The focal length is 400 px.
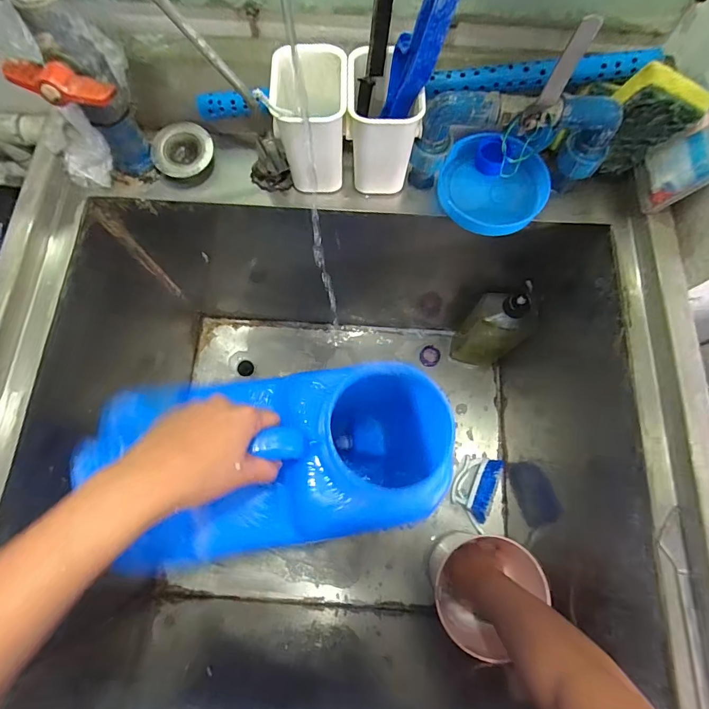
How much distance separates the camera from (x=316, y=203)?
0.489m

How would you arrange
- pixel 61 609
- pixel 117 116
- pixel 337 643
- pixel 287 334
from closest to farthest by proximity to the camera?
pixel 61 609 → pixel 117 116 → pixel 337 643 → pixel 287 334

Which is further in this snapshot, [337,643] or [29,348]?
[337,643]

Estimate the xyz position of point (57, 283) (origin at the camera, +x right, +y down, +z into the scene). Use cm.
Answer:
(-32.7, -7.8, 44.6)

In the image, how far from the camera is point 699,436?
371mm

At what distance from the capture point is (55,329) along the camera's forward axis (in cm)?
43.2

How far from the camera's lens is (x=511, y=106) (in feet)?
1.234

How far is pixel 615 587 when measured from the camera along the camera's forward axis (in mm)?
432

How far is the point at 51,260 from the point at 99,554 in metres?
0.376

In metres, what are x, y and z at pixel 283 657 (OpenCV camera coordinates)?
(-0.121, 0.516, 0.689)

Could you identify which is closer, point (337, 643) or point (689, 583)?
point (689, 583)

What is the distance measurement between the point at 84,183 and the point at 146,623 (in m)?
0.690

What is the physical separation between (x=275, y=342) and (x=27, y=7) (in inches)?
23.13

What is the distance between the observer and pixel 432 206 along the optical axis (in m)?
0.479

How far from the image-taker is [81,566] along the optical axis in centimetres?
22.4

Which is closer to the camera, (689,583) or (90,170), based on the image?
(689,583)

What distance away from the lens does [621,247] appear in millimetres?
460

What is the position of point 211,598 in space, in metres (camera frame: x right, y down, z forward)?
(-0.253, 0.431, 0.715)

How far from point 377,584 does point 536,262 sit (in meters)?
0.602

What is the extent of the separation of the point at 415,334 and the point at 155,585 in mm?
663

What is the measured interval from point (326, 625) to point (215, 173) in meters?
0.730

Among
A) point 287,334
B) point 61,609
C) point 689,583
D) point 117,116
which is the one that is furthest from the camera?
point 287,334

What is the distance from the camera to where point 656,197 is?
43.3 cm
